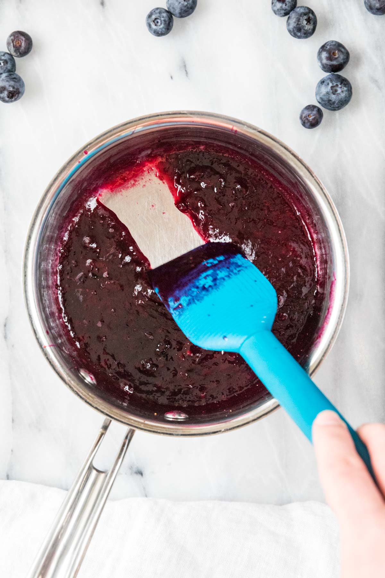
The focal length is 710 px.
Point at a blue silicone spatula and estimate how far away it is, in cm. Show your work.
Location: (240, 324)
Edge pixels: (179, 257), (373, 477)
Apparent size = sqrt((373 - 179)^2 + (477 - 257)^2) = 293 px
Real size: about 14.3 cm
Depth = focal length * real size / apparent size = 710 * 14.3 / 293 = 34.7 cm
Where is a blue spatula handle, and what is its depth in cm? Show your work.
Location: (291, 386)
Edge pixels: (247, 338), (374, 479)
Apparent size = sqrt((374 - 247)^2 + (479 - 338)^2) = 190 px
Real size: about 8.1 cm
Depth = focal length * real size / apparent size = 710 * 8.1 / 190 = 30.3 cm
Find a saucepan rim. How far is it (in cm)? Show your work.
Location: (161, 122)
Edge pixels: (34, 335), (328, 196)
Apparent size = sqrt((328 - 34)^2 + (335 - 196)^2) = 325 px
Real size: about 16.4 cm
Depth = focal length * real size / apparent size = 710 * 16.4 / 325 = 35.8 cm
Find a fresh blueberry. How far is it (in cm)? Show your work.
Location: (333, 92)
Edge pixels: (319, 102), (348, 81)
Apparent size = sqrt((348 - 319)^2 + (102 - 81)^2) = 36 px
Real size: about 2.0 cm
Depth = focal length * real size / apparent size = 710 * 2.0 / 36 = 39.4 cm
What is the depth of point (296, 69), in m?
0.407
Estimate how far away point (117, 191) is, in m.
0.372
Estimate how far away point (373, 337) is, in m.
0.416
